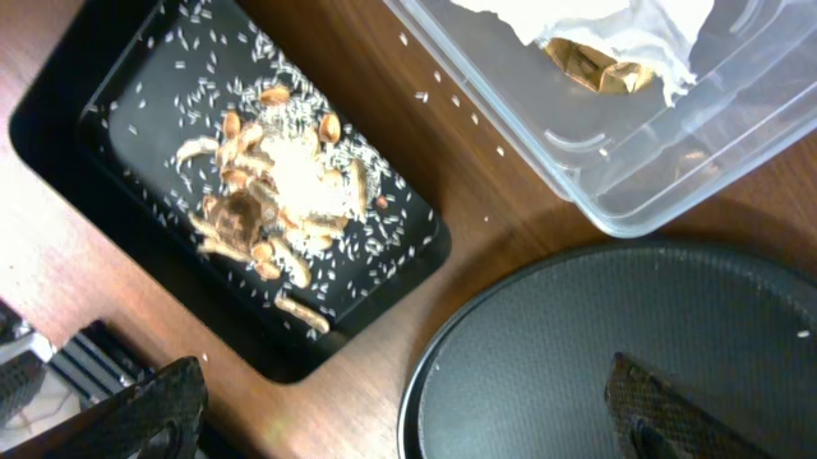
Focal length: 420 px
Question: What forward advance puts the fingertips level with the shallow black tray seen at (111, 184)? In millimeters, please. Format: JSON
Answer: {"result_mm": 235}

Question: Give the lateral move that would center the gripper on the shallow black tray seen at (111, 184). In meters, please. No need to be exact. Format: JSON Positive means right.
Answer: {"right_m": -0.24}

